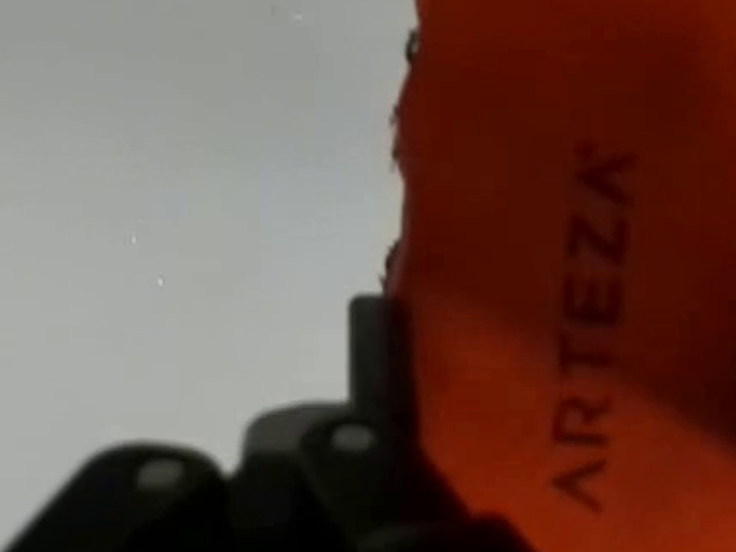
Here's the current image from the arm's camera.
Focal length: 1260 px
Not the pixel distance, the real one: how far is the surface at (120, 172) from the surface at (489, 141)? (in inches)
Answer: 8
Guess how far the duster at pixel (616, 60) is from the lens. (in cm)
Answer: 15
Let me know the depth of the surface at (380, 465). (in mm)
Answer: 121
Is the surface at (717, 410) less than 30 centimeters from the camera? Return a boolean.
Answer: True
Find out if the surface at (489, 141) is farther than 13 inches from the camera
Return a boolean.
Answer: False
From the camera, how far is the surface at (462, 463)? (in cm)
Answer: 16
